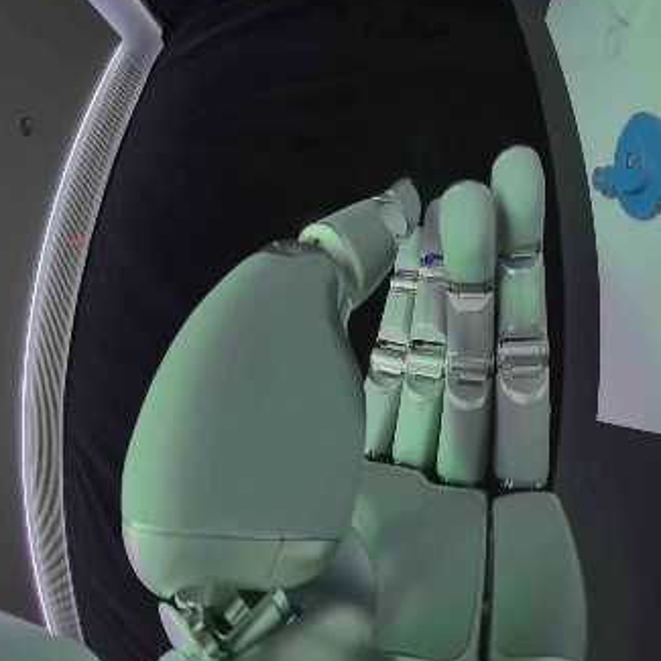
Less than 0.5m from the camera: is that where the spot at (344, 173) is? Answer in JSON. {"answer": false}
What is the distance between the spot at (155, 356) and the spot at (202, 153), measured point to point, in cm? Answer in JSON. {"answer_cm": 60.0}
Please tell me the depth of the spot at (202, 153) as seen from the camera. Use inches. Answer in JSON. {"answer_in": 33.7}
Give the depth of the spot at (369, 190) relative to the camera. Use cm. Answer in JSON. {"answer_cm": 66.1}
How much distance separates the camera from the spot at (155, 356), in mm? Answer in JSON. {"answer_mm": 824}
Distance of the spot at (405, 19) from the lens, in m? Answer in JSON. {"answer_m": 0.675}
